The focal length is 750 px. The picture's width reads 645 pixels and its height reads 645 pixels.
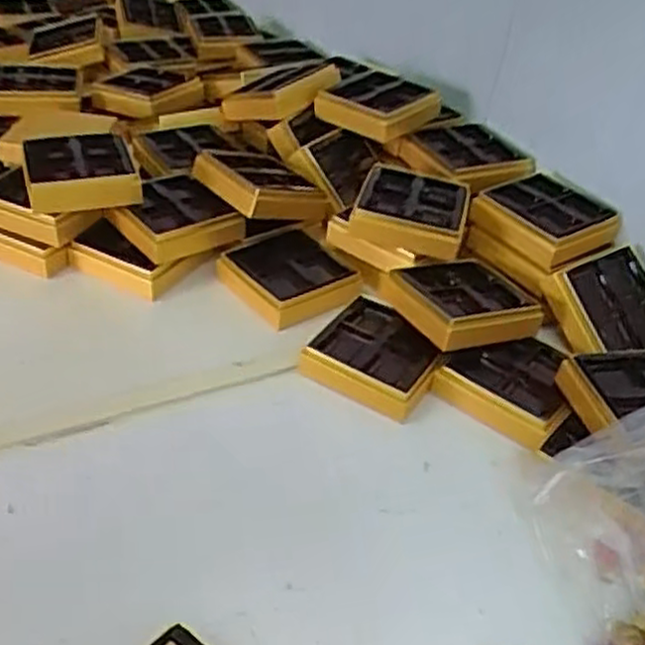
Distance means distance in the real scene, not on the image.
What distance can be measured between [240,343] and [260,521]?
0.182 metres

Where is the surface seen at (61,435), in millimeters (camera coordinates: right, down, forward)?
(-196, 85, 554)

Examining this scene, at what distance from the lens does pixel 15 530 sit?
49.2 cm

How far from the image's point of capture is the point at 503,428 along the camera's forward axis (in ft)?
1.954

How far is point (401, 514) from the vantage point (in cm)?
52.7

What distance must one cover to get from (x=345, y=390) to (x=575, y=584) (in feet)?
0.735

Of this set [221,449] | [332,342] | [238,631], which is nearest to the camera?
[238,631]

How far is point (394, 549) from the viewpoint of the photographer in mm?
500

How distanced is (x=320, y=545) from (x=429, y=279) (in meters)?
0.276

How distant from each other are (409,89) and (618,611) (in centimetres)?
61.4

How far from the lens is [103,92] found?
3.236ft

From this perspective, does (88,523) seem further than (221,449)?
No

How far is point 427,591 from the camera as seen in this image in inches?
18.70

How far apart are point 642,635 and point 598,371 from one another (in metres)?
0.209

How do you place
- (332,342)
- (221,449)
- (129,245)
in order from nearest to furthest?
(221,449), (332,342), (129,245)

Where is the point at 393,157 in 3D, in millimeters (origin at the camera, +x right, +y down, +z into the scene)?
(77, -179, 839)

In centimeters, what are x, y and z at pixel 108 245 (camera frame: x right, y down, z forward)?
(-20.5, -7.3, 71.9)

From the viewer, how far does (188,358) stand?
0.628m

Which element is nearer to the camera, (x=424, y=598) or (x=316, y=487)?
(x=424, y=598)

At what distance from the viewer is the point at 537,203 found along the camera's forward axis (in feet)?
2.390

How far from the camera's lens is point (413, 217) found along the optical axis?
0.707 m

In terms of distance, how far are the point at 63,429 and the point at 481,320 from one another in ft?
1.108

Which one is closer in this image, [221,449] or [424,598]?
[424,598]
